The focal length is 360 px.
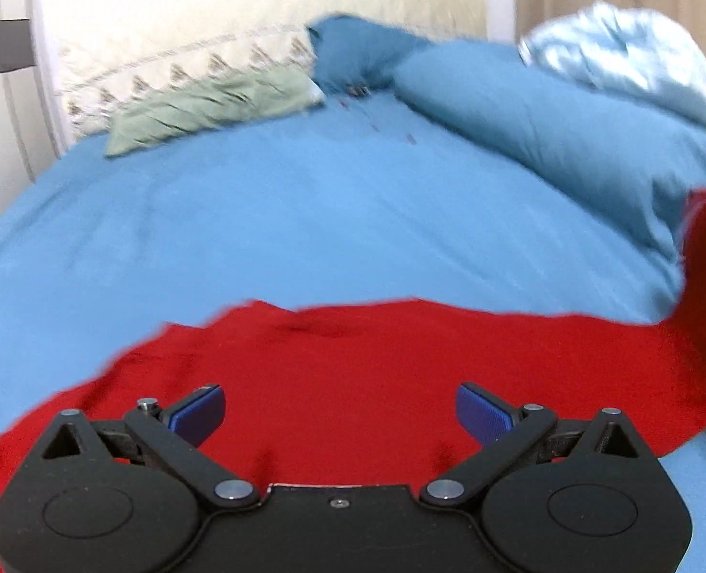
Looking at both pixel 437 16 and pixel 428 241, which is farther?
pixel 437 16

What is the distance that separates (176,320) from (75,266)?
248 millimetres

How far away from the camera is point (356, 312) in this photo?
30.3cm

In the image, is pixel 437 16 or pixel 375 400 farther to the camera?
pixel 437 16

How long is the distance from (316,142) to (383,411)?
23.33 inches

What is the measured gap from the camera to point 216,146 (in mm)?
718

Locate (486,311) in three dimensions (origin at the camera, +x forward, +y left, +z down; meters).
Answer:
(0.299, -0.119, 0.021)

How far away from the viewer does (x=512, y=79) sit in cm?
49.4

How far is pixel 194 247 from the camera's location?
1.315 feet

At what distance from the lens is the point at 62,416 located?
0.070m

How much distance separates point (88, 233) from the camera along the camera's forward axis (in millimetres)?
458

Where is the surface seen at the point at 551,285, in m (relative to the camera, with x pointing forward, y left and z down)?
(0.318, -0.201, -0.003)

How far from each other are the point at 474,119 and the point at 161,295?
1.876 feet

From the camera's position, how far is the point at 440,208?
0.443 metres

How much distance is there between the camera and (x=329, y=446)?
0.679 ft

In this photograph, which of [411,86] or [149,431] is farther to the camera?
[411,86]

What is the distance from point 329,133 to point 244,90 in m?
0.338

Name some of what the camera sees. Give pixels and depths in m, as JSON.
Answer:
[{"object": "red garment", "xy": [344, 365], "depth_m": 0.257}, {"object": "blue bedsheet", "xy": [295, 222], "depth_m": 0.434}, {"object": "blue pillow", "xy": [560, 130], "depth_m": 0.404}, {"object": "cream headboard", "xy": [258, 15], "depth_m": 0.937}, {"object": "green patterned pillow", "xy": [210, 111], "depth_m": 0.807}]
